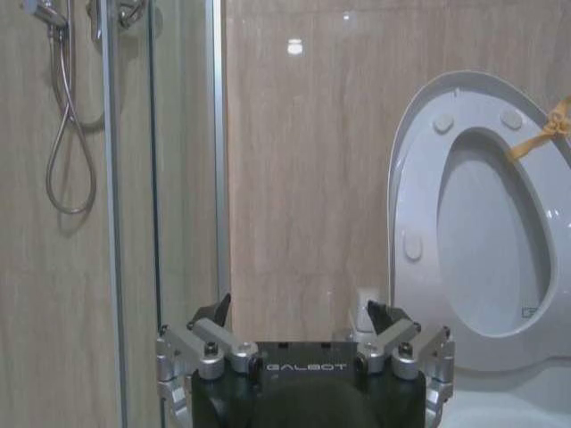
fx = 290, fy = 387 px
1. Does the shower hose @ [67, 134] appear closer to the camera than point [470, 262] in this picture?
no
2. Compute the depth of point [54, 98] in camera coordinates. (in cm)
91.2 centimetres
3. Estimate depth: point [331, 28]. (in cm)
85.5 centimetres
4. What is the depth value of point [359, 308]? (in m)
0.745 metres
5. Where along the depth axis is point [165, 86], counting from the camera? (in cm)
59.9 centimetres
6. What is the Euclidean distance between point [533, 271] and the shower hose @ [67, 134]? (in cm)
125.6 centimetres
